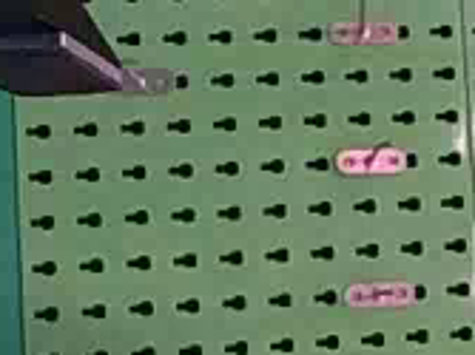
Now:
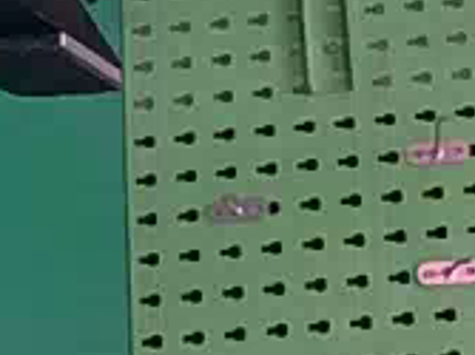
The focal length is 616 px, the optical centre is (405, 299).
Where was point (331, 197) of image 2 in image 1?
[246, 74]
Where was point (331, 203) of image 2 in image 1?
[245, 80]
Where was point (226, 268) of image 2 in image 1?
[127, 145]
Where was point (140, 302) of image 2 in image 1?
[29, 178]
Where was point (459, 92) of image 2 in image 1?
out of view
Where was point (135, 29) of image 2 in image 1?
out of view
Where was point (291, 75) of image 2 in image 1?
out of view
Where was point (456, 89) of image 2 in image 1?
out of view
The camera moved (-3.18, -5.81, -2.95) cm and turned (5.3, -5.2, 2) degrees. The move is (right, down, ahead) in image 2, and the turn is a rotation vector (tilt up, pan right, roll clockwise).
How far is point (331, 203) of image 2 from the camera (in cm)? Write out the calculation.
Match in image 1: (245, 80)
Lens distortion: small
Without the rotation = (245, 80) rotated by (-5.3, 5.2, -2) degrees = (301, 150)
Shift in y = 150 - 203 = -53 px
Pixels from centre = 150 - 299 = -149 px
Depth = (focal length * move down - pixels from centre * move ahead) / shift = (616 * (-5.81) - (-149) * (-2.95)) / (-53) = (-3578.96 - 439.55) / (-53) = -4018.51 / (-53) = 75.8 cm
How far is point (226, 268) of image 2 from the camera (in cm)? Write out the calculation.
Match in image 1: (127, 145)
Lens distortion: small
Without the rotation = (127, 145) rotated by (-5.3, 5.2, -2) degrees = (192, 217)
Shift in y = 217 - 268 = -51 px
Pixels from centre = 217 - 299 = -82 px
Depth = (focal length * move down - pixels from centre * move ahead) / shift = (616 * (-5.81) - (-82) * (-2.95)) / (-51) = (-3578.96 - 241.9) / (-51) = -3820.86 / (-51) = 74.9 cm
